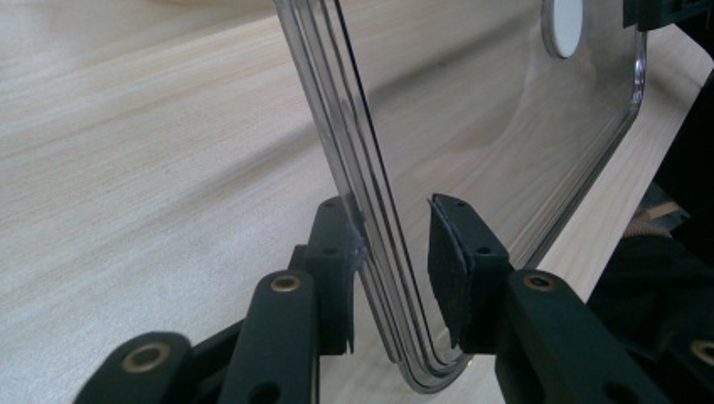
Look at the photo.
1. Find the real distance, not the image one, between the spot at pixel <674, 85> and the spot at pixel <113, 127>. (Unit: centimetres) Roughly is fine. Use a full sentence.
The spot at pixel <113, 127> lies at a distance from the spot at pixel <674, 85> of about 47 centimetres.
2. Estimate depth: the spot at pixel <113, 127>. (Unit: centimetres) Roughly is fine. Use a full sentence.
Along the camera's viewing axis, the spot at pixel <113, 127> is 14 centimetres out.
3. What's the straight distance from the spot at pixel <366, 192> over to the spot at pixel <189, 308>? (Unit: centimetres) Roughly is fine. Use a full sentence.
Taking depth into account, the spot at pixel <366, 192> and the spot at pixel <189, 308> are 8 centimetres apart.
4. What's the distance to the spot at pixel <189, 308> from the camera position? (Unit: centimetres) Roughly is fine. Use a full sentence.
The camera is separated from the spot at pixel <189, 308> by 12 centimetres.
